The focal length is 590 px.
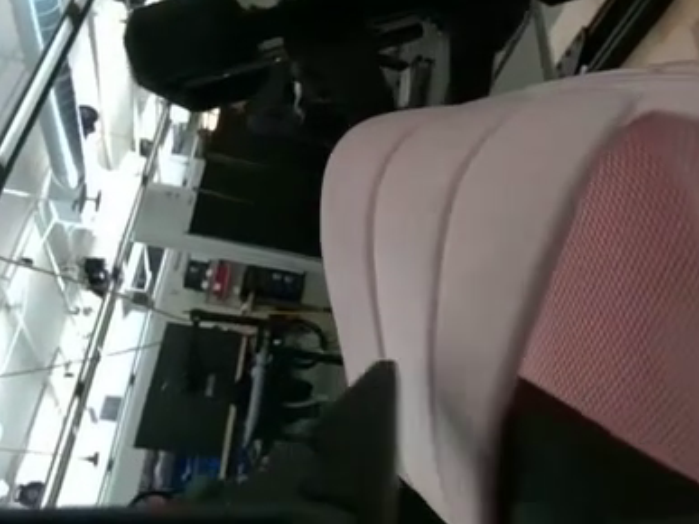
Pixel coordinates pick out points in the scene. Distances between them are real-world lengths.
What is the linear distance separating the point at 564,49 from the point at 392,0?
57.9 centimetres

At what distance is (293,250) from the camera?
5802 mm

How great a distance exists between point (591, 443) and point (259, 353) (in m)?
3.211

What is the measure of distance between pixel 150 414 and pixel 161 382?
0.552 ft

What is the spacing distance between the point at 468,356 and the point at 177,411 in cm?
314.5

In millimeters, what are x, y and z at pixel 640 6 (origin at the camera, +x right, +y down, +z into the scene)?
(277, -243, 546)

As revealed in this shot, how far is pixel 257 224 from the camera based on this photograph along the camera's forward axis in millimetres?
5764

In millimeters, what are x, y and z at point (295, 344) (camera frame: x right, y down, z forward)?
(-296, 459, 3265)

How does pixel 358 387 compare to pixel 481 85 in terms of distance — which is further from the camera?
pixel 481 85

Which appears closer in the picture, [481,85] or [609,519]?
[609,519]

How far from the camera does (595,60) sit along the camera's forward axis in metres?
0.607

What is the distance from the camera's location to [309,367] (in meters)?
3.398

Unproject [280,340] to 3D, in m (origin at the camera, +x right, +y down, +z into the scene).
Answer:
(-0.370, 0.432, 3.219)

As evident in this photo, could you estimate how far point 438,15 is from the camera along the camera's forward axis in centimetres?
18.8

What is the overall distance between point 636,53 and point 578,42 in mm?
88

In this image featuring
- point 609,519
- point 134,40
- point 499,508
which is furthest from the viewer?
point 134,40

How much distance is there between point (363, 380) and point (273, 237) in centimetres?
573.6

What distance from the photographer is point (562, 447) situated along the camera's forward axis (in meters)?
0.069

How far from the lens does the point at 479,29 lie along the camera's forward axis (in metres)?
0.189

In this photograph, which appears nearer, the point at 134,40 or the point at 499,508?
the point at 499,508

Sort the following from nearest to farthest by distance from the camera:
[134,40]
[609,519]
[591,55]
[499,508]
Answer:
[609,519] → [499,508] → [134,40] → [591,55]

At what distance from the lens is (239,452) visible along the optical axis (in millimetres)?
3053

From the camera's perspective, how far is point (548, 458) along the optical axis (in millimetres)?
68
